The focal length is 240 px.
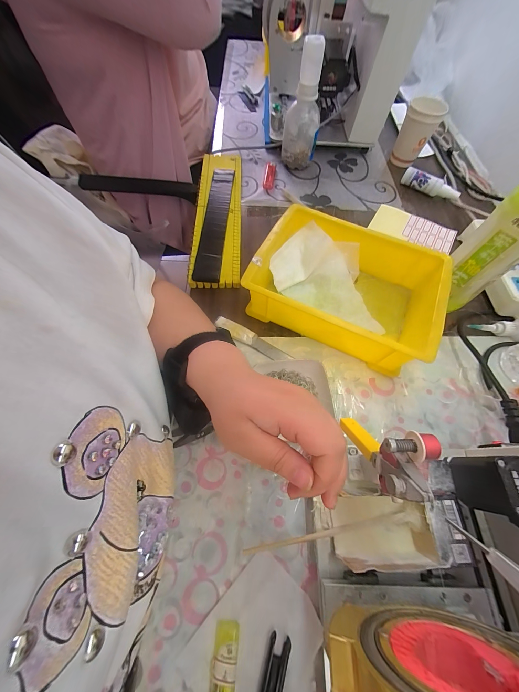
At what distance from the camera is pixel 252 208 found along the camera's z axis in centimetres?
47.0

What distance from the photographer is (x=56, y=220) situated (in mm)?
168

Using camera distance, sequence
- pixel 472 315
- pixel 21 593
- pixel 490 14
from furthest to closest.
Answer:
pixel 490 14, pixel 472 315, pixel 21 593

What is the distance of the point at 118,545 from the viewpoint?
0.557 ft

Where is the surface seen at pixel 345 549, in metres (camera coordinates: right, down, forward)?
(0.080, 0.189, 0.225)

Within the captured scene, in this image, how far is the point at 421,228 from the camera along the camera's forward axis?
18.09 inches

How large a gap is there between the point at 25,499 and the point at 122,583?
9.2 cm

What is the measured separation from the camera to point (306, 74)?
0.412 metres

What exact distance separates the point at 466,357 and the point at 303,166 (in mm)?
474

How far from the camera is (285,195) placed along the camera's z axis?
0.492m

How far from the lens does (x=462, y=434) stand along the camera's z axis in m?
0.300

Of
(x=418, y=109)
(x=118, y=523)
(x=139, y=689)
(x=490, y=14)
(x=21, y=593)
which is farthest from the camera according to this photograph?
(x=490, y=14)

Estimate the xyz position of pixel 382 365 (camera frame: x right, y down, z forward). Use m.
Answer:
(0.164, 0.026, 0.324)

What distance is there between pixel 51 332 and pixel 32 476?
84mm

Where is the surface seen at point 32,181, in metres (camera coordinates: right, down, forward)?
(-0.151, -0.109, 0.161)

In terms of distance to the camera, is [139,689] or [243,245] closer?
[139,689]

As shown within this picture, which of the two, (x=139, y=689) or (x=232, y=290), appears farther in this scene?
(x=232, y=290)

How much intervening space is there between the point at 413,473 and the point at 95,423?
0.214 metres

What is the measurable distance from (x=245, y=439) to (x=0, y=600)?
0.137m

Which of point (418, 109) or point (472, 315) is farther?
point (418, 109)

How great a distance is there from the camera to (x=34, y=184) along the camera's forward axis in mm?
162

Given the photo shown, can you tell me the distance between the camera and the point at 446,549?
201 mm

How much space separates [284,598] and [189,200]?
2.405 feet
